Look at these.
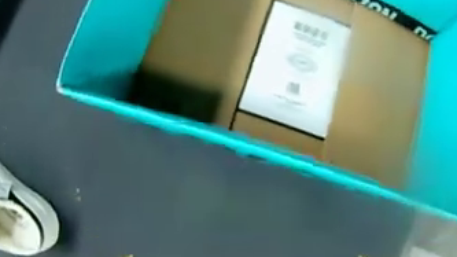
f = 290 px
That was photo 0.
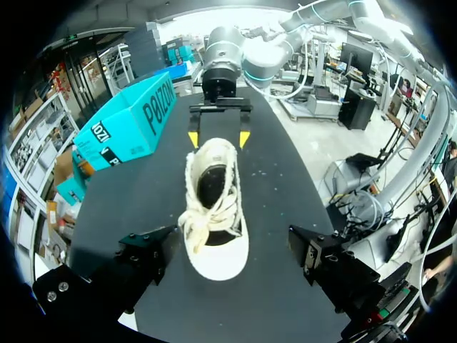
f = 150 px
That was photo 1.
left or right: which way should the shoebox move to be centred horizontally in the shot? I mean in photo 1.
right
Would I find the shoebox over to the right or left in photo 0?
right
